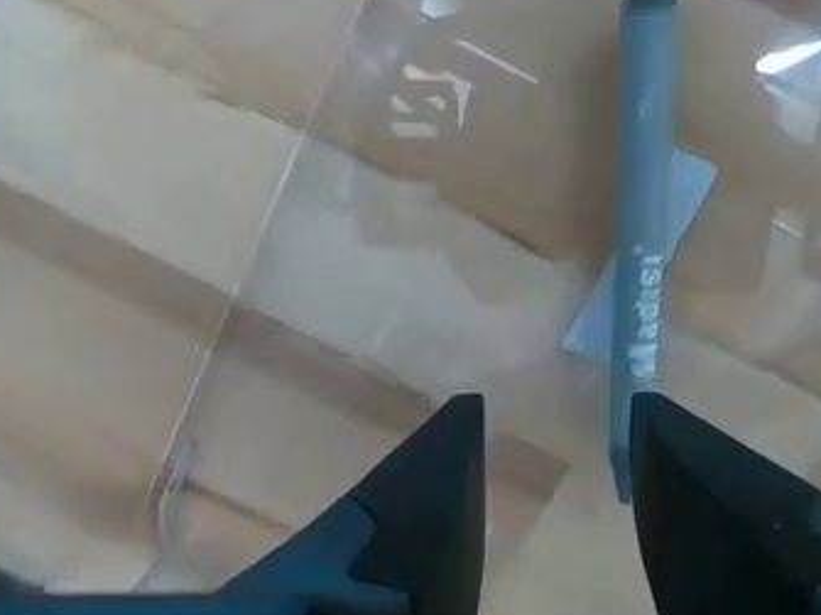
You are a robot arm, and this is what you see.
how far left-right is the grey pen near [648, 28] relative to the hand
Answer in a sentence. My estimate is 14 mm right.
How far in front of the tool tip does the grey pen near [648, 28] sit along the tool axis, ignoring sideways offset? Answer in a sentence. That'd be 33 mm.
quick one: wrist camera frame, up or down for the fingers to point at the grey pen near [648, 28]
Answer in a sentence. It's up.
